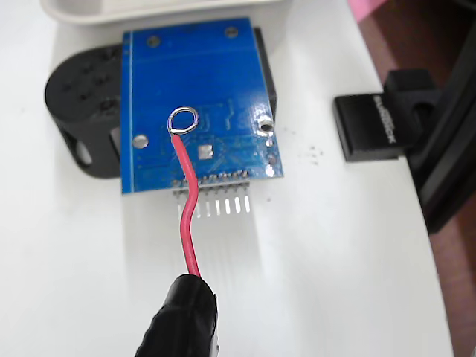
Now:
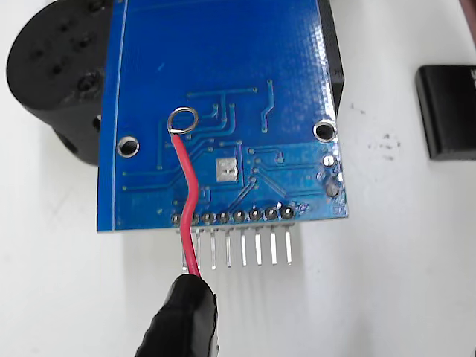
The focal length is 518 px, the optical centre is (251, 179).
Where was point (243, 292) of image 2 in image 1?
[215, 259]
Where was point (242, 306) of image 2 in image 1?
[215, 269]
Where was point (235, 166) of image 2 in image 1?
[211, 149]
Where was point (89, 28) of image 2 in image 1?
[104, 71]
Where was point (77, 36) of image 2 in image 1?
[96, 76]
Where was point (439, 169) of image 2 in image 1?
[353, 168]
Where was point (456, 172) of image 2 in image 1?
[366, 169]
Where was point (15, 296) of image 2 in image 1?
[36, 277]
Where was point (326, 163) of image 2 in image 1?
[267, 145]
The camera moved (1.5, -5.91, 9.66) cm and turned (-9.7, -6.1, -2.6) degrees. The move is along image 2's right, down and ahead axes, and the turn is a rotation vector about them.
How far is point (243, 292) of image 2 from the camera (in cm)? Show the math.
In image 1: (215, 259)
Lens distortion: small
Without the rotation = (215, 259) rotated by (9.7, 6.1, 2.6) degrees = (269, 170)
Disparity in y = 170 − 292 = -122 px
Pixels from centre = 170 − 179 = -9 px
Depth = (focal length × move down − pixels from centre × move ahead) / disparity = (518 × (-5.91) − (-9) × 9.66) / (-122) = (-3061.38 − (-86.94)) / (-122) = -2974.44 / (-122) = 24.4 cm
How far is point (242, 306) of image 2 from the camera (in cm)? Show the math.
In image 1: (215, 269)
Lens distortion: small
Without the rotation = (215, 269) rotated by (9.7, 6.1, 2.6) degrees = (268, 180)
Disparity in y = 180 − 306 = -126 px
Pixels from centre = 180 − 179 = 1 px
Depth = (focal length × move down − pixels from centre × move ahead) / disparity = (518 × (-5.91) − 1 × 9.66) / (-126) = (-3061.38 − 9.66) / (-126) = -3071.04 / (-126) = 24.4 cm
